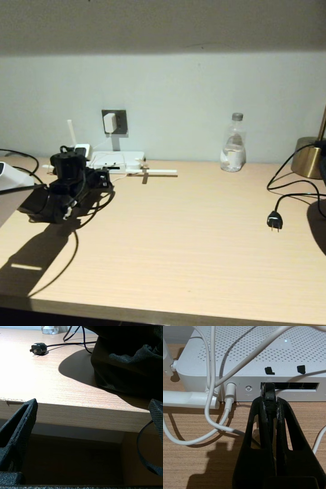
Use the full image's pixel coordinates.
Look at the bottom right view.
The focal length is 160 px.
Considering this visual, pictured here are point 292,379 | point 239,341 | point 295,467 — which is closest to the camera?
point 295,467

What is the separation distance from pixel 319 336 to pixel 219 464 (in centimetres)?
19.7

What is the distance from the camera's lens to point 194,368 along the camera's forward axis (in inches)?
6.47

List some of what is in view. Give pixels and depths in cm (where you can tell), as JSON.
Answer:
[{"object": "ethernet cable", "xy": [268, 390]}, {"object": "white router", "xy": [285, 351], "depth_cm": 18.0}]

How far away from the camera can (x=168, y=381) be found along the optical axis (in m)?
0.21

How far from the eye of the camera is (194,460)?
13.9 cm

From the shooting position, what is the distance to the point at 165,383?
21.1 centimetres

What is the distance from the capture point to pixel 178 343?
1.008 feet

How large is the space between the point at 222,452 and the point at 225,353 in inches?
4.22

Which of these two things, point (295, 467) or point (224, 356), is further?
point (224, 356)

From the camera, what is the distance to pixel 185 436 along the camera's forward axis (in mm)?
156

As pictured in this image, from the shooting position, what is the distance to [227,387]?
16.2 cm

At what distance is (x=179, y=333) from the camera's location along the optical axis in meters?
0.30

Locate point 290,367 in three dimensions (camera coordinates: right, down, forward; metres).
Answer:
(0.048, -0.042, 0.161)

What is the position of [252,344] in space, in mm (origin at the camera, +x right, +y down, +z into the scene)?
(11, -77, 190)

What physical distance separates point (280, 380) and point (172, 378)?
5.75 inches

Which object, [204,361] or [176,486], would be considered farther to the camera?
[204,361]

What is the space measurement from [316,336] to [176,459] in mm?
217
